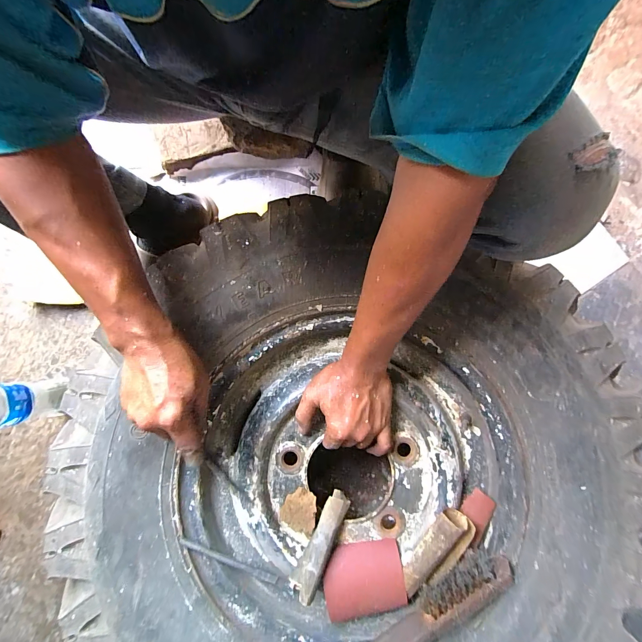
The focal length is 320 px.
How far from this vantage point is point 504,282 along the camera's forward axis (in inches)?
15.86

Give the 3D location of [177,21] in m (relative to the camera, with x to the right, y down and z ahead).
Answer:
(-0.109, -0.228, 0.241)

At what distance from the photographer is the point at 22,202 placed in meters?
0.265

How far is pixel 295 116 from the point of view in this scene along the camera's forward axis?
0.382 m

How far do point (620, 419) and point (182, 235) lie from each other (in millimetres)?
675

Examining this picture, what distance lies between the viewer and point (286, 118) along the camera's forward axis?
0.390m

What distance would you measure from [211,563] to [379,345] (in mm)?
347

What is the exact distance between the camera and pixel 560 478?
379mm

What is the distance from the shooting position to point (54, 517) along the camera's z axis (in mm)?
400

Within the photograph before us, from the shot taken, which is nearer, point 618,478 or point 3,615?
point 618,478

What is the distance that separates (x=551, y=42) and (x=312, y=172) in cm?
51.1

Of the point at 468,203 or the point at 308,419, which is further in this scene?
the point at 308,419

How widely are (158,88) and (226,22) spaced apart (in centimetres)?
16.8

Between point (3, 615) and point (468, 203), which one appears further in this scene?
point (3, 615)

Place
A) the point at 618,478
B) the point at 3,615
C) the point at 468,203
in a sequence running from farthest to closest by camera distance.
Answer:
1. the point at 3,615
2. the point at 618,478
3. the point at 468,203

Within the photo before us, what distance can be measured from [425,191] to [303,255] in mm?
206

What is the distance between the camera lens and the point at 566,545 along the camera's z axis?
0.365 m

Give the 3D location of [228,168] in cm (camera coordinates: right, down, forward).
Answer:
(-18.4, -30.3, 63.2)

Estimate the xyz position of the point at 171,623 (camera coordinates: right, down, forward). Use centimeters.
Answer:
(-17.2, 34.7, 36.5)

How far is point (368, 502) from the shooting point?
559 mm

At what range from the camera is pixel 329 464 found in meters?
0.580

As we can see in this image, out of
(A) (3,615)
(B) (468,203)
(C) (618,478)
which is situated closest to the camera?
(B) (468,203)

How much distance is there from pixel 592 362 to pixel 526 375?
0.085 m
